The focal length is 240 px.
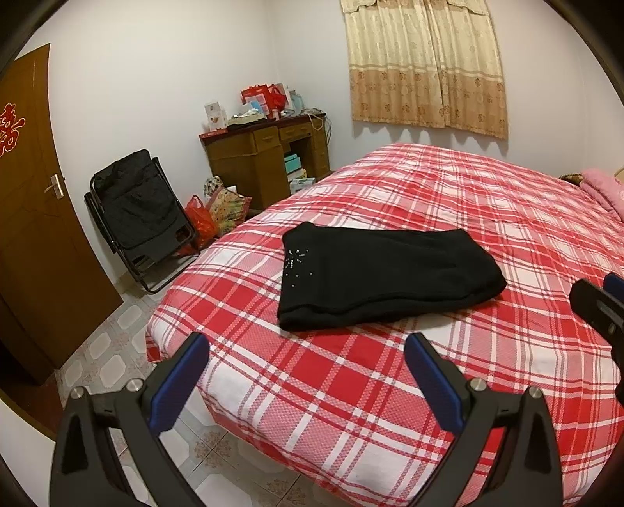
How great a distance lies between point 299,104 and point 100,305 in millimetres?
2483

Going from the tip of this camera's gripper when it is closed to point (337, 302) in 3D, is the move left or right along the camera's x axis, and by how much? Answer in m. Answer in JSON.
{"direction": "right", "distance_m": 0.033}

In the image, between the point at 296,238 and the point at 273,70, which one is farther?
the point at 273,70

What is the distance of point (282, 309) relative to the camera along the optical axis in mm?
244

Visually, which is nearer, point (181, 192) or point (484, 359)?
point (484, 359)

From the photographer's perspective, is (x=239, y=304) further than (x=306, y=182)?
No

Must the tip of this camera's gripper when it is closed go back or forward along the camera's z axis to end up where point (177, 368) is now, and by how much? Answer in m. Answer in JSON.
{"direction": "back", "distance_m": 0.054}

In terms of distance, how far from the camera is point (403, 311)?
223 mm

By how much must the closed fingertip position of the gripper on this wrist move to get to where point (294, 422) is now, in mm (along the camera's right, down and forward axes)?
(-9, 94, 38)

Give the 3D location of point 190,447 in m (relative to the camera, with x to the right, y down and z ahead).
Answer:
(-0.392, 0.621, 0.575)

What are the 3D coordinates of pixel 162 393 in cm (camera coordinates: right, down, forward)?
(-4.8, 4.3, 6.2)

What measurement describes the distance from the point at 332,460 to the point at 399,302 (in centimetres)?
16.2

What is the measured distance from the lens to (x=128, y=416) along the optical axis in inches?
1.85

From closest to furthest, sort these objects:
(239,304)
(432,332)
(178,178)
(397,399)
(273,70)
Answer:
1. (397,399)
2. (432,332)
3. (239,304)
4. (178,178)
5. (273,70)

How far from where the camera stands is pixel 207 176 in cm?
177.9

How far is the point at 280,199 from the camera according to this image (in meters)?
1.839

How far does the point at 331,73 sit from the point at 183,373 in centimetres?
261.1

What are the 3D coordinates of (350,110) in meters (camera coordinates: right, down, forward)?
(0.444, -1.535, 1.963)

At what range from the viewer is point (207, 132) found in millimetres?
1564

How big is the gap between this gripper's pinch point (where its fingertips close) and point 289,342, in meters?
0.104

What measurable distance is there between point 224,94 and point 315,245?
2.118 metres

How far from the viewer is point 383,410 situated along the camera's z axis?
16.8 cm

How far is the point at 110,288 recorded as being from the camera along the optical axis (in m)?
1.143

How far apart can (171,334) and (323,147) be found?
234.1 centimetres

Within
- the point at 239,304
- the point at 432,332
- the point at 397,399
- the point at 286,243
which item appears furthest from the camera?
the point at 286,243

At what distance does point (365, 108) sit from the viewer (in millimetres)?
1831
